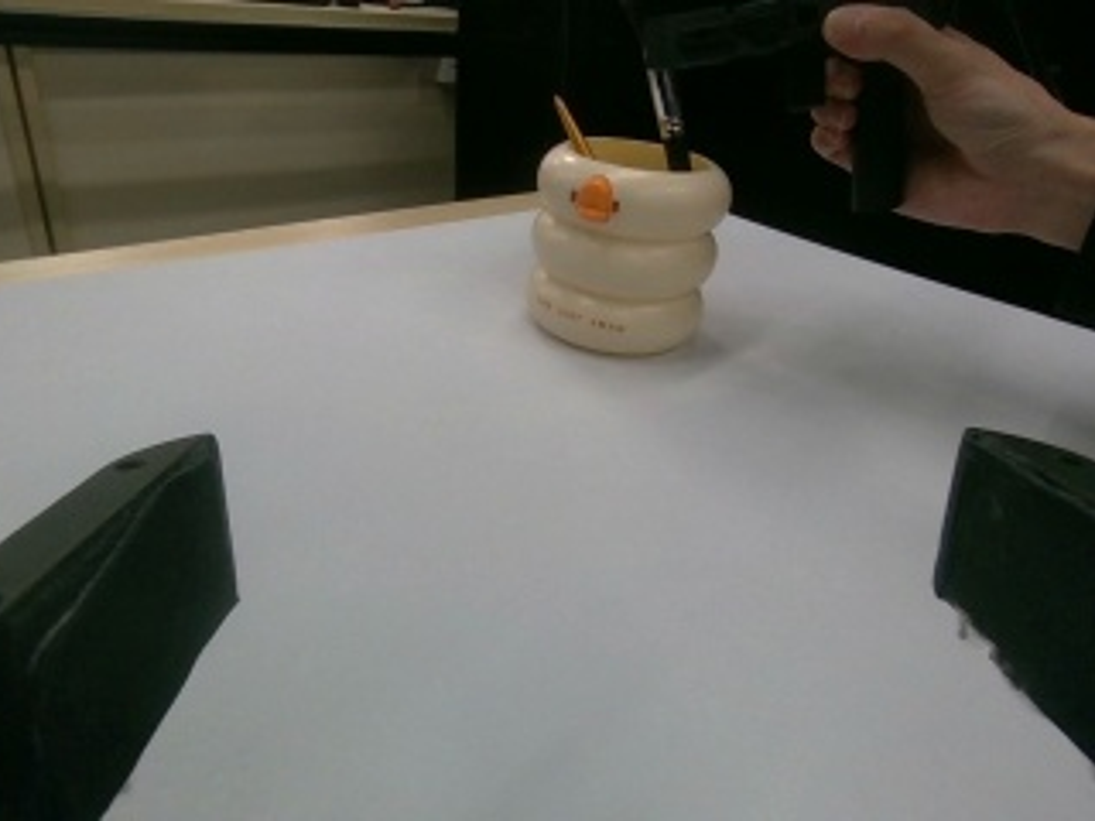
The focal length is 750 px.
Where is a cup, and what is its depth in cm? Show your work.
Pixel: (627, 217)
Opposite edges: (534, 235), (714, 258)
Size in pixels = √((714 − 534)² + (258 − 235)²) = 181 px
Physical size ≈ 9.5 cm
Depth = focal length × physical size / size in pixels = 750 × 9.5 / 181 = 39.4 cm
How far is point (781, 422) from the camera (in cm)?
36.0
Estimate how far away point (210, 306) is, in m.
0.41
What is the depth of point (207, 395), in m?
0.33
